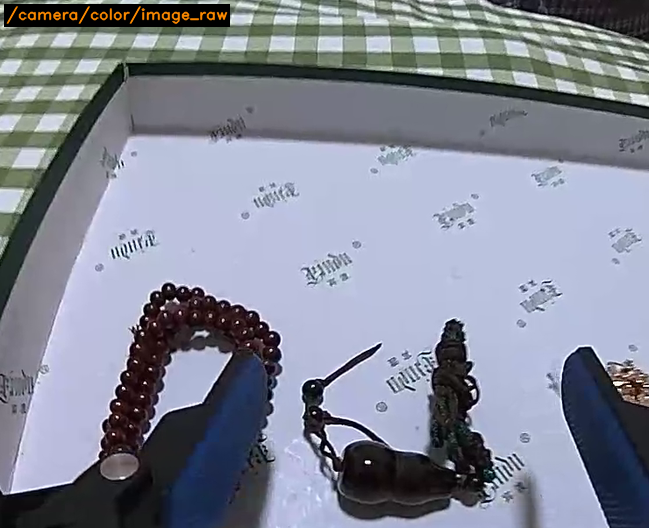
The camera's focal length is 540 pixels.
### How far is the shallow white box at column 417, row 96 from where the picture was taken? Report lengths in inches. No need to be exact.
9 in

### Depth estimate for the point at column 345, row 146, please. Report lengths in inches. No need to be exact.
9 in

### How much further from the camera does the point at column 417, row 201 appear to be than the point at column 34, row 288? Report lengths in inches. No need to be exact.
2 in

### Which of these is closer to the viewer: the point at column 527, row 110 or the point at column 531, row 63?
The point at column 527, row 110

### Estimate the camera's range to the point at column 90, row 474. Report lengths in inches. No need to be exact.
3 in

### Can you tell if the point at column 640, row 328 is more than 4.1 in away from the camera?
Yes

